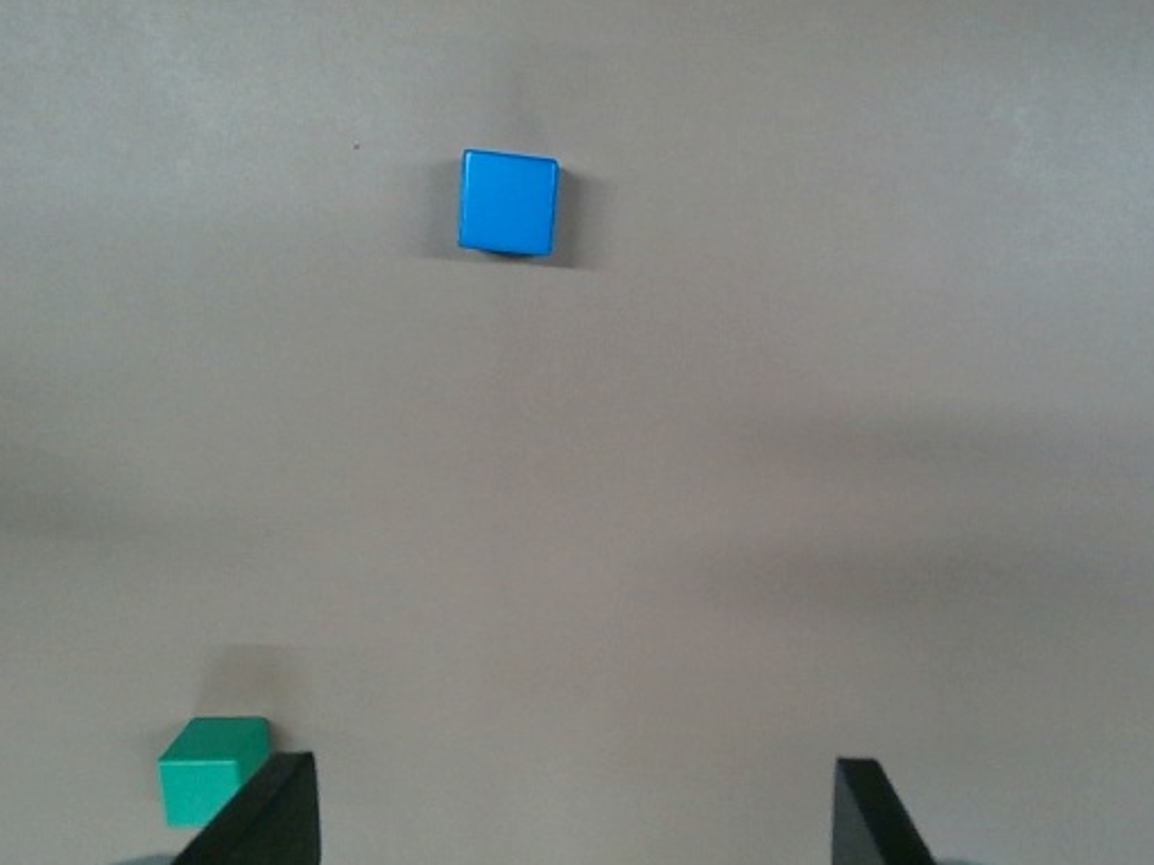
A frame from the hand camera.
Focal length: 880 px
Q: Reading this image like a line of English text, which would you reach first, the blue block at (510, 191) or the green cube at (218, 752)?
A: the green cube
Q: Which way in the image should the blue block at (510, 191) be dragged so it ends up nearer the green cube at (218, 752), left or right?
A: left
